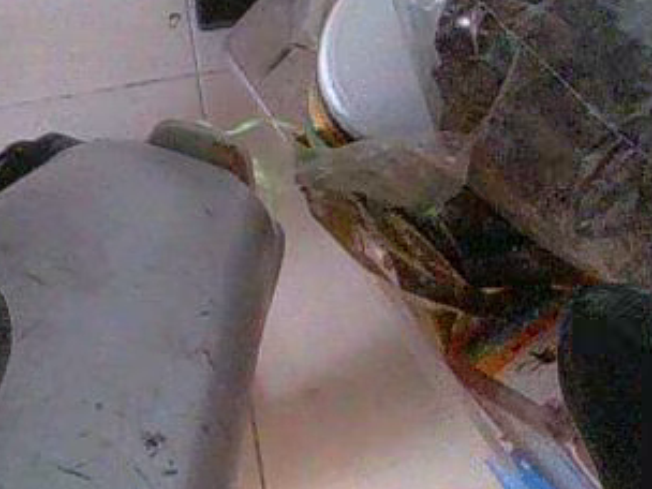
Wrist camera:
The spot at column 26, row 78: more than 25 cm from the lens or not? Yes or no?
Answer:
Yes
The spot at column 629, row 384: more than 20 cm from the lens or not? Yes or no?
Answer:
No
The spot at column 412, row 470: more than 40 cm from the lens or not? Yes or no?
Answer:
Yes
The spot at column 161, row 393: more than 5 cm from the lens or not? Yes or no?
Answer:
Yes
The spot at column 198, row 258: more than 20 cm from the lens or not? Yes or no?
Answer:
No
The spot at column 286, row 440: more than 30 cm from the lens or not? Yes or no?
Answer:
Yes
